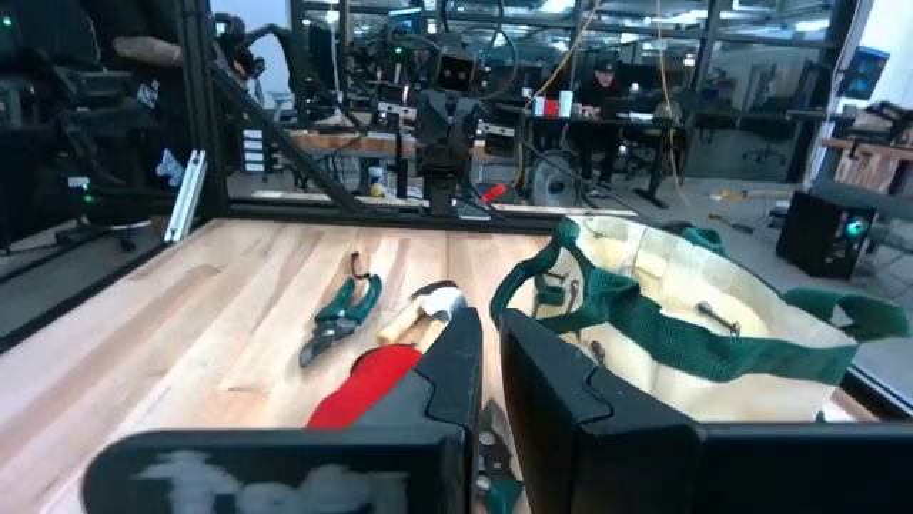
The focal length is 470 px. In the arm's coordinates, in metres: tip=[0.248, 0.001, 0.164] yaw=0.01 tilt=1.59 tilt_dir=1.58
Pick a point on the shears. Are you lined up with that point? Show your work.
Shears: pixel (340, 314)
Spot straight below the gripper: below the image
Error right in the image: about -0.117 m
Error up in the image: about 0.310 m
Image right, in the arm's axes = (cos(yaw), sin(yaw)) = (cos(0.01), sin(0.01)) = (1.000, 0.010)
Image up, in the arm's axes = (-sin(yaw), cos(yaw)) = (-0.010, 1.000)
Move = error right * image right + error up * image up = -0.117 * (1.000, 0.010) + 0.310 * (-0.010, 1.000) = (-0.120, 0.309) m
New position = tip + move = (0.248, 0.001) + (-0.120, 0.309) = (0.128, 0.310) m
Distance to move = sqrt((-0.120)^2 + 0.309^2) = 0.331 m
Lined up (within 0.02 m)? 0.331 >= 0.02, so no
